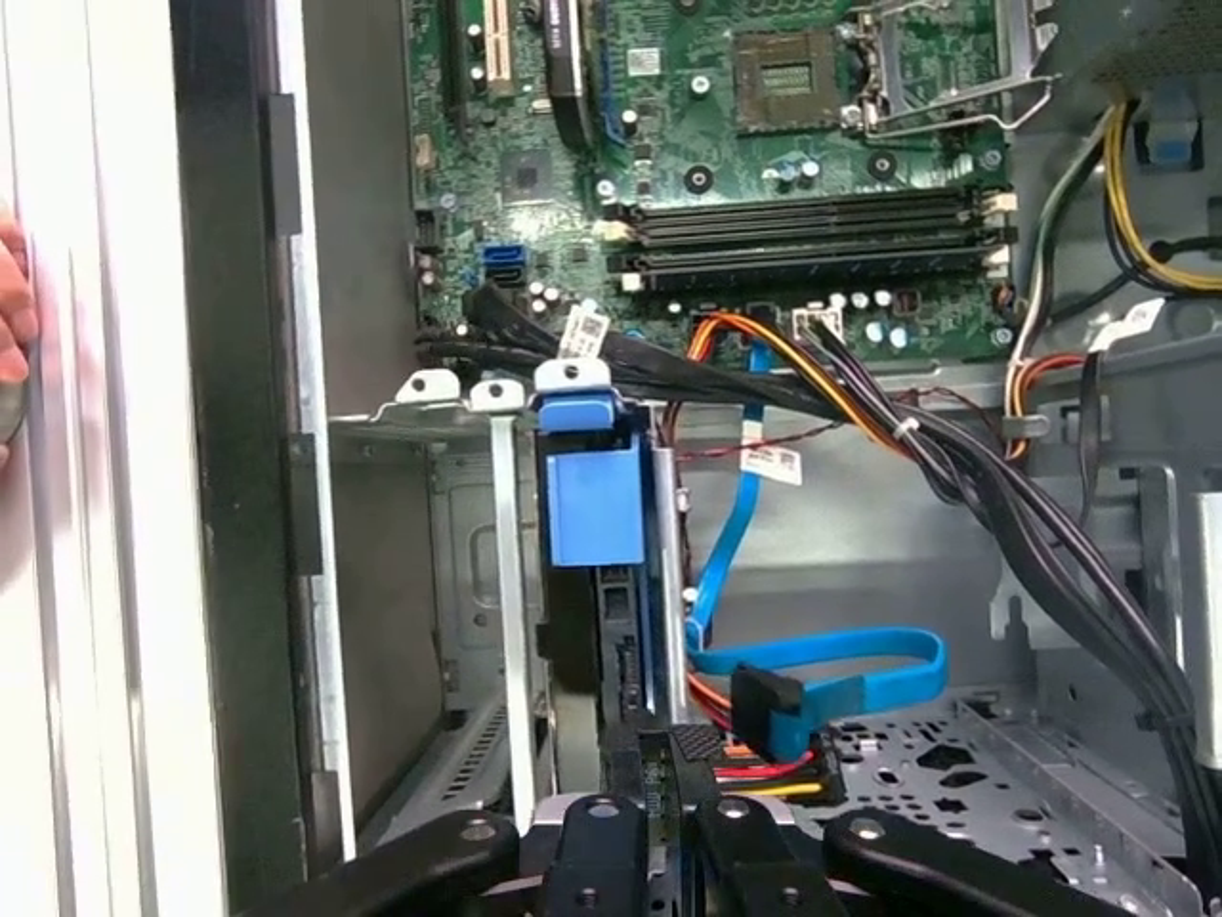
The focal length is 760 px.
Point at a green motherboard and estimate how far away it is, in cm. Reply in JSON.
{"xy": [655, 161], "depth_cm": 31.4}
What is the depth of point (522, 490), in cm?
18.3
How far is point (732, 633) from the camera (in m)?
0.33
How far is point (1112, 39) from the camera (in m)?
0.25
